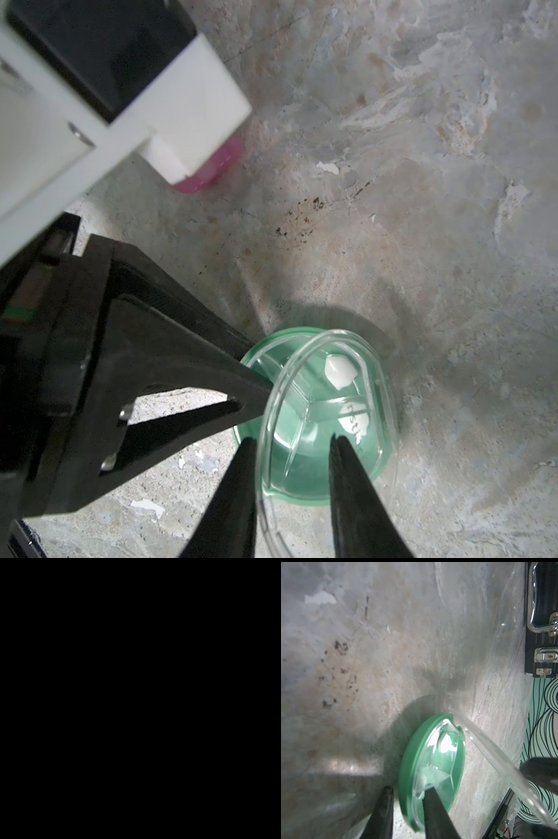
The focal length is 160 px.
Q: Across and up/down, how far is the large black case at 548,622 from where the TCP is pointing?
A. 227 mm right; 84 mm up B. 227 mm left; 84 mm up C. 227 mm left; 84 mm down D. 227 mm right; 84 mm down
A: A
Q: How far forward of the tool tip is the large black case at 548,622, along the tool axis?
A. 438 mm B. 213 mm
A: B
